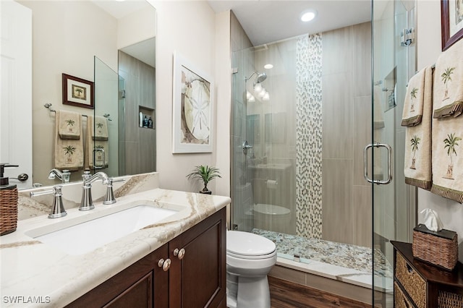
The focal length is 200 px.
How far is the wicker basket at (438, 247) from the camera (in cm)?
83.2
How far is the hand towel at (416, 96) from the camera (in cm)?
100.2
